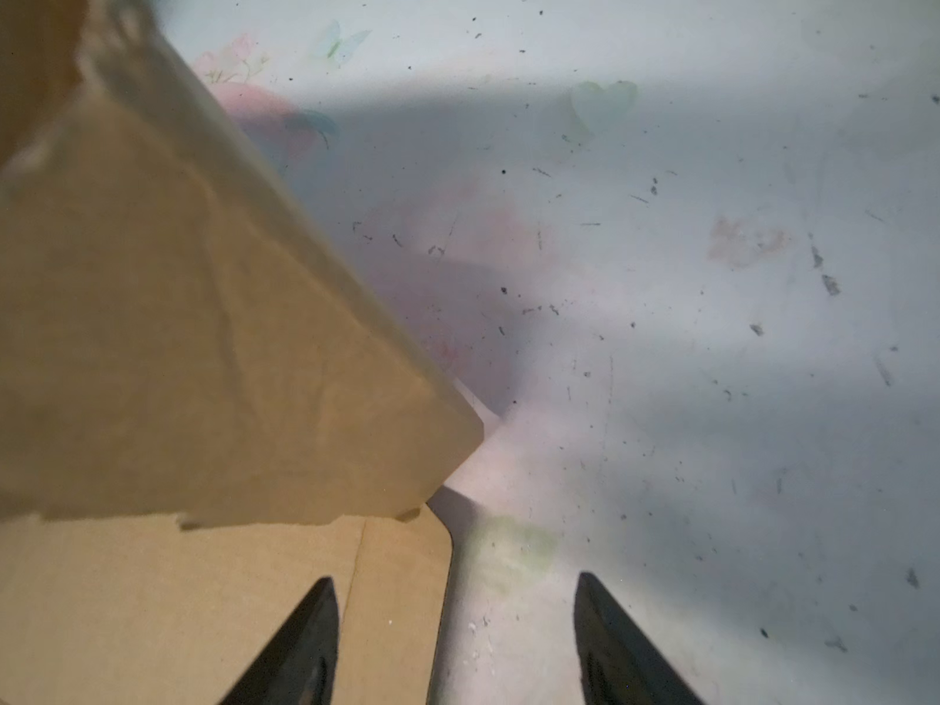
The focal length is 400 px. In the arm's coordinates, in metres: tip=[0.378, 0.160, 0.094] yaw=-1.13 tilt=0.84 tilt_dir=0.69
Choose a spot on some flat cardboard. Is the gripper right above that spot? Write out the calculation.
Flat cardboard: pixel (149, 366)
Going straight down, the gripper lands at: (498, 559)
Gap right in the picture ≈ -0.024 m
Gap up in the picture ≈ 0.033 m
Picture right, in the arm's axes = (cos(yaw), sin(yaw)) = (cos(-1.13), sin(-1.13)) = (0.427, -0.904)
Picture up, in the arm's axes = (-sin(yaw), cos(yaw)) = (0.904, 0.427)
Move = gap right * picture right + gap up * picture up = -0.024 * (0.427, -0.904) + 0.033 * (0.904, 0.427) = (0.020, 0.036) m
Target = tip + move = (0.378, 0.160) + (0.020, 0.036) = (0.398, 0.196) m
Length of the move = sqrt(0.020^2 + 0.036^2) = 0.041 m
Lined up (within 0.02 m)? 0.041 >= 0.02, so no
